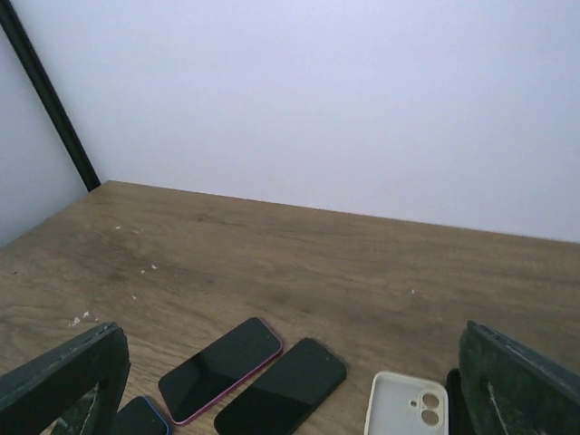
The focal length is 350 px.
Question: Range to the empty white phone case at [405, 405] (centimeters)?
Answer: 36.5

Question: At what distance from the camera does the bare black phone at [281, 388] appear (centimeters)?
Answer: 39.3

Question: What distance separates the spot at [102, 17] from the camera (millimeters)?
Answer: 647

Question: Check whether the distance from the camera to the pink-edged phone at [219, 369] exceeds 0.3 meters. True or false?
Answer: True.

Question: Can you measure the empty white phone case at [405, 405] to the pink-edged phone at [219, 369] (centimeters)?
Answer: 21.3

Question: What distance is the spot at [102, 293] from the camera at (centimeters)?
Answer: 57.6

